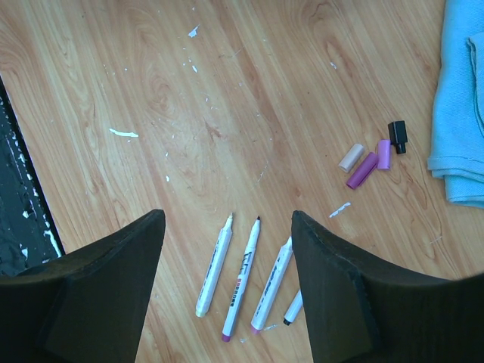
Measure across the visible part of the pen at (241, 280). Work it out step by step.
True span: about 13.1 cm
Opposite edges: (225, 341), (260, 217)
Span in the image = sqrt((260 - 225)^2 + (341 - 217)^2) = 129 px
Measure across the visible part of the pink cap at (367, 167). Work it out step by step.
True span: about 4.4 cm
Opposite edges: (350, 188), (377, 155)
Span in the image = sqrt((377 - 350)^2 + (188 - 155)^2) = 43 px
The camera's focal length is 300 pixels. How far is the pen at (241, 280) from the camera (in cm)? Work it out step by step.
Depth = focal length * true span / span in the image = 300 * 13.1 / 129 = 30.5 cm
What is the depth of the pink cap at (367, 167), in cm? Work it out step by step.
Depth = focal length * true span / span in the image = 300 * 4.4 / 43 = 30.7 cm
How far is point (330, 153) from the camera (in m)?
0.314
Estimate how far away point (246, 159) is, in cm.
31.8
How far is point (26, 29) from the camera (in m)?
0.341
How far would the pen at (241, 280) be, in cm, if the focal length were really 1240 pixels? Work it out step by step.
Depth = focal length * true span / span in the image = 1240 * 13.1 / 129 = 125.9 cm
